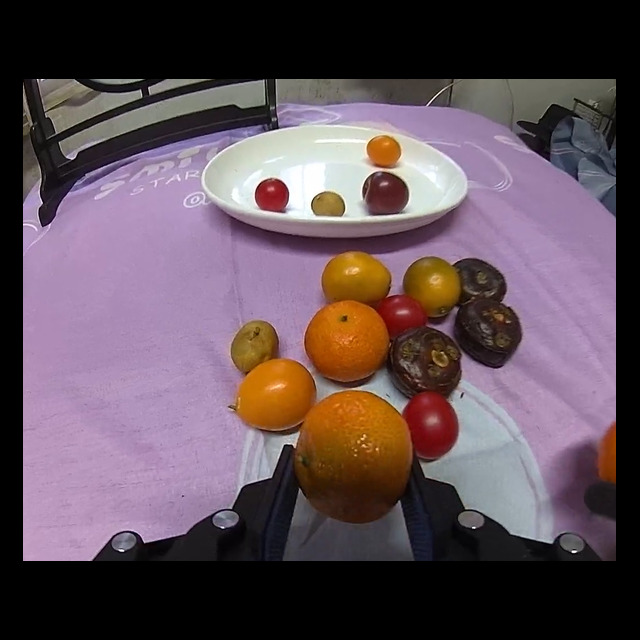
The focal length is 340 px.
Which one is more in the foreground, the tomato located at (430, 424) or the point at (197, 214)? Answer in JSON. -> {"value": "tomato located at (430, 424)"}
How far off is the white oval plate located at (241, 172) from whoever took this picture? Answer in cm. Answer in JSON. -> {"value_cm": 34.4}
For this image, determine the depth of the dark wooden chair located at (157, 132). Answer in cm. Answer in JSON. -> {"value_cm": 40.2}
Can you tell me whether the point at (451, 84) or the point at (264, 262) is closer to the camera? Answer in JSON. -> {"value": "point at (264, 262)"}
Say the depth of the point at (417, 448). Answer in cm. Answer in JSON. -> {"value_cm": 14.4}
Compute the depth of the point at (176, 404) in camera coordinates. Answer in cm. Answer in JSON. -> {"value_cm": 17.6}
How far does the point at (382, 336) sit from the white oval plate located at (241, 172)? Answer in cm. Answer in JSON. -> {"value_cm": 26.9}
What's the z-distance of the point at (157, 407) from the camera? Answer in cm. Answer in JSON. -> {"value_cm": 17.4}
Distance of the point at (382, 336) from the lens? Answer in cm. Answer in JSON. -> {"value_cm": 17.3}
